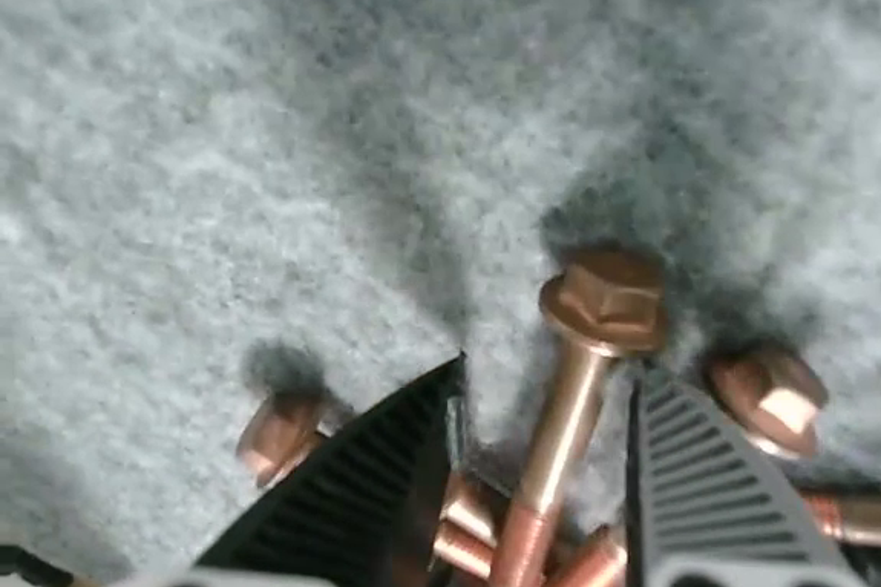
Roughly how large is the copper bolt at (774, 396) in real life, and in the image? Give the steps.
Physical size: about 1.8 cm
Endpoints: (741, 356), (816, 447)
Size in pixels = sqrt((816 - 741)^2 + (447 - 356)^2) = 118 px
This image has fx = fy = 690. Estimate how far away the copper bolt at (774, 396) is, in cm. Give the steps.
Depth = focal length * physical size / size in pixels = 690 * 1.8 / 118 = 10.5 cm
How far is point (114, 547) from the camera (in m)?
0.18
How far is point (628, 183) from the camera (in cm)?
10.1
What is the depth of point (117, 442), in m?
0.16
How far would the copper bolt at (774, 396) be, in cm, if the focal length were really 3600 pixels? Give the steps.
Depth = focal length * physical size / size in pixels = 3600 * 1.8 / 118 = 54.9 cm
